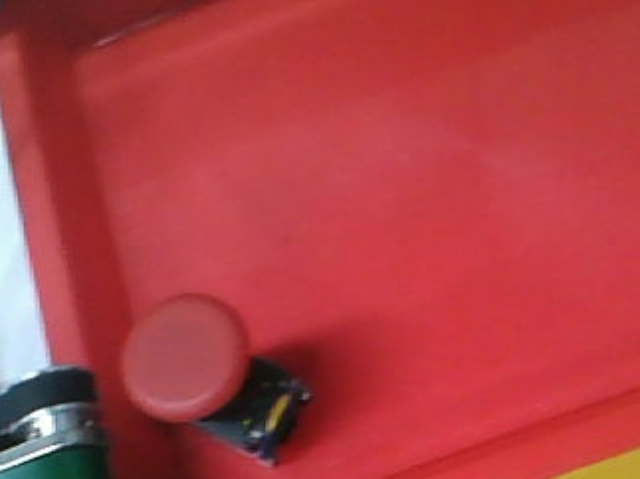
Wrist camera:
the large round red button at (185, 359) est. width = 4cm
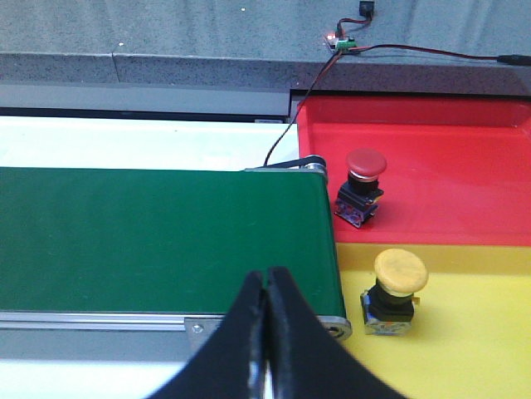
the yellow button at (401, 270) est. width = 4cm
